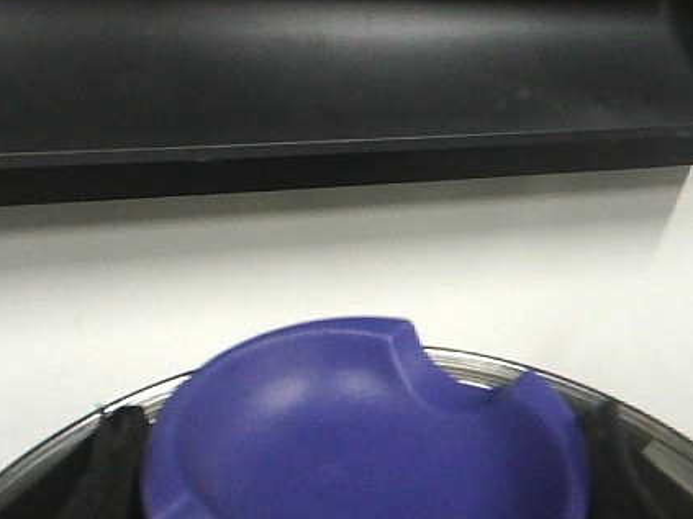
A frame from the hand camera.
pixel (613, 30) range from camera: 43cm.
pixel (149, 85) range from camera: 35cm.
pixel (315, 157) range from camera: 36cm.
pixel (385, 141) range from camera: 37cm.
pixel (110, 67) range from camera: 35cm.
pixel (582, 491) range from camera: 10cm.
